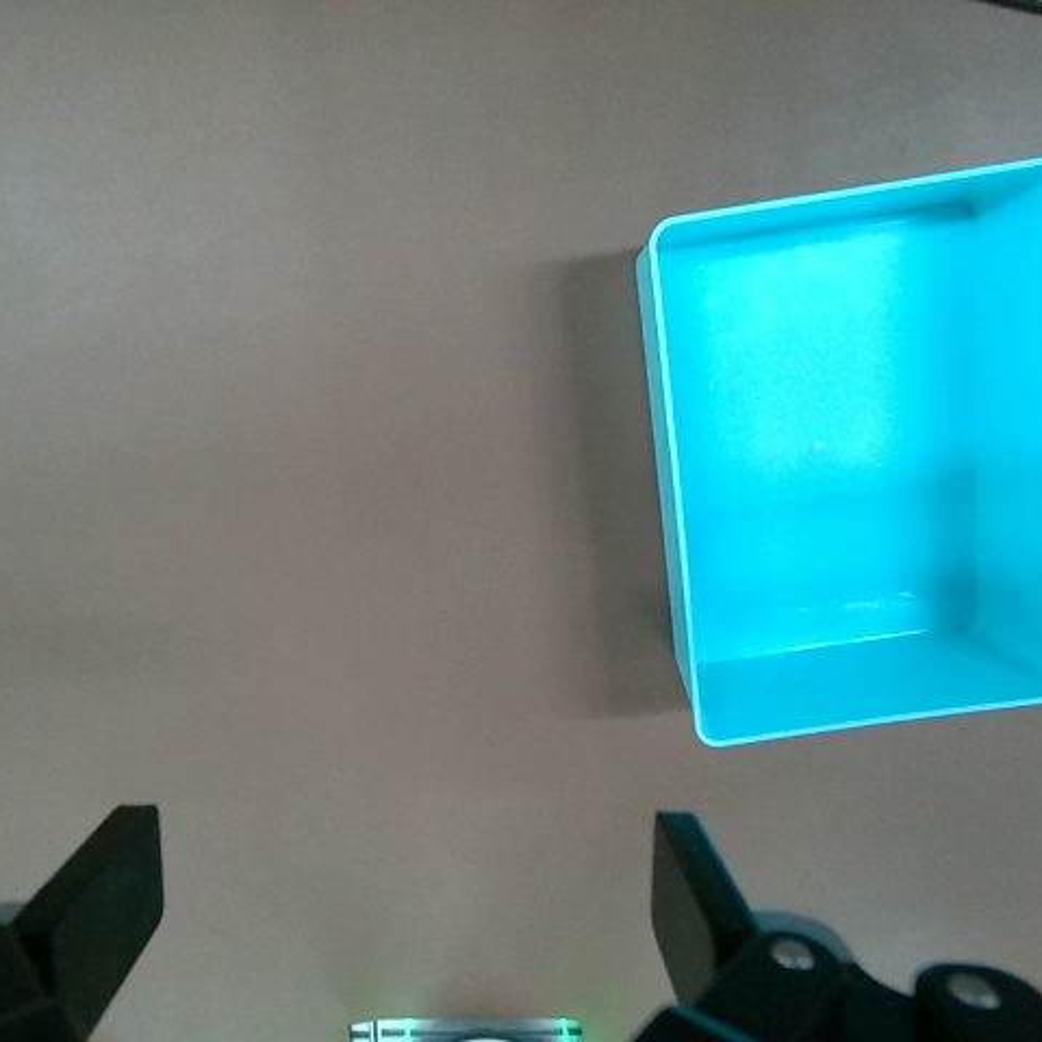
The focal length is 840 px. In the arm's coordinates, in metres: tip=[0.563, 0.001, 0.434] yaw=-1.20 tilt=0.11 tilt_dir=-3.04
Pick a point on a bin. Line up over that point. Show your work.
Bin: at (674, 476)
Spot straight below the gripper: (465, 473)
Offset right in the image ≈ 0.126 m
Offset up in the image ≈ 0.011 m
Image right, in the arm's axes = (cos(yaw), sin(yaw)) = (cos(-1.20), sin(-1.20)) = (0.362, -0.932)
Image up, in the arm's axes = (-sin(yaw), cos(yaw)) = (0.932, 0.362)
Move = offset right · image right + offset up · image up = 0.126 · (0.362, -0.932) + 0.011 · (0.932, 0.362) = (0.056, -0.113) m
Target = tip + move = (0.563, 0.001) + (0.056, -0.113) = (0.619, -0.112) m
Distance to move = √(0.056² + (-0.113)²) = 0.126 m
Lined up already (within 0.02 m)? 0.126 ≥ 0.02, so no
